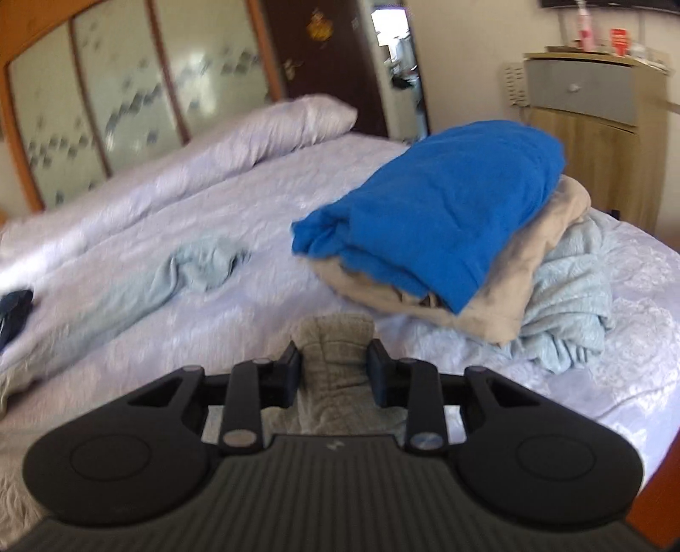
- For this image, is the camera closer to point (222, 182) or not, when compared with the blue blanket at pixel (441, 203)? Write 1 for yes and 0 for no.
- 0
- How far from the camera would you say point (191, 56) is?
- 1.647m
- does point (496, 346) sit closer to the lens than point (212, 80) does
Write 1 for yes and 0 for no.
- 1
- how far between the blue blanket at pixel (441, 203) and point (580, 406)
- 0.157m
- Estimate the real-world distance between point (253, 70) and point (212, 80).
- 0.298m
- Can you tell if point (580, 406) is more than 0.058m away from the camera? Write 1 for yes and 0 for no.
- 1
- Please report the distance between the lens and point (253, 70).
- 1.837m
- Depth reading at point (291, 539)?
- 0.033m
